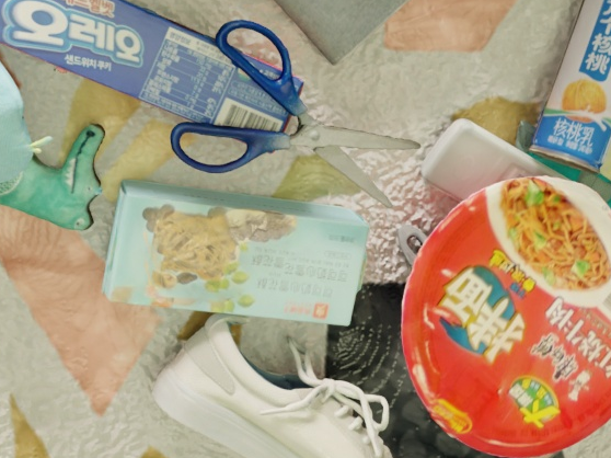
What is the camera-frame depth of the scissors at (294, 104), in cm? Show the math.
Opposite edges: (225, 55), (418, 144)
Physical size across the view ≈ 13.6 cm
Size in pixels = √((418 - 225)² + (144 - 55)²) = 213 px
Focal length ≈ 1000 px
Depth = focal length × physical size / size in pixels = 1000 × 13.6 / 213 = 63.8 cm
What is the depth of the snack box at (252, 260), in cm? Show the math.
Opposite edges: (109, 239), (363, 271)
Physical size across the view ≈ 17.6 cm
Size in pixels = √((363 - 109)² + (271 - 239)²) = 256 px
Depth = focal length × physical size / size in pixels = 1000 × 17.6 / 256 = 68.8 cm
